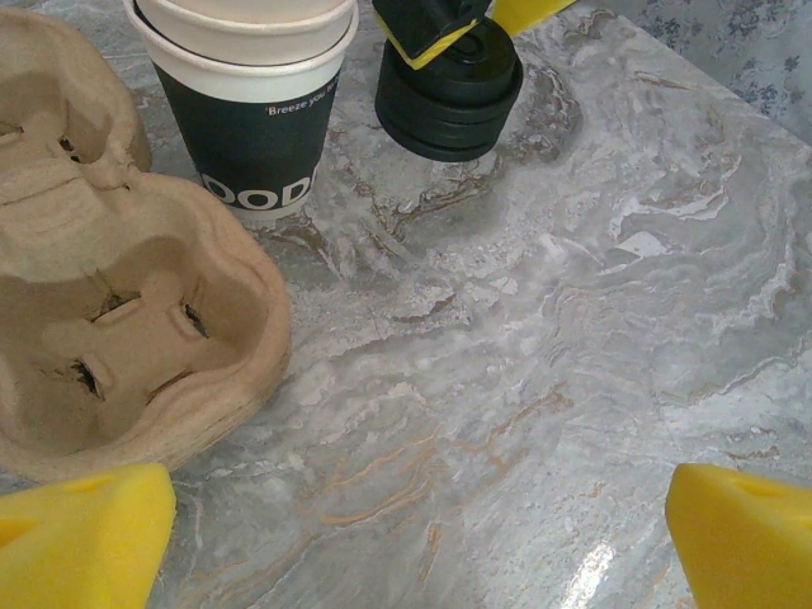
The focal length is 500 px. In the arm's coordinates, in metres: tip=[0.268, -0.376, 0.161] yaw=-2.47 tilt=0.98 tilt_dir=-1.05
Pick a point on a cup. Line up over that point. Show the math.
Cup: at (255, 43)
Going straight down, the gripper lands at: (348, 547)
Gap right in the image ≈ -0.055 m
Gap up in the image ≈ 0.148 m
Image right, in the arm's axes = (cos(yaw), sin(yaw)) = (cos(-2.47), sin(-2.47)) = (-0.783, -0.622)
Image up, in the arm's axes = (-sin(yaw), cos(yaw)) = (0.622, -0.783)
Move = gap right × image right + gap up × image up = -0.055 × (-0.783, -0.622) + 0.148 × (0.622, -0.783) = (0.135, -0.082) m
New position = tip + move = (0.268, -0.376) + (0.135, -0.082) = (0.403, -0.458) m
Distance to move = √(0.135² + (-0.082)²) = 0.158 m
Lined up already (within 0.02 m)? 0.158 ≥ 0.02, so no
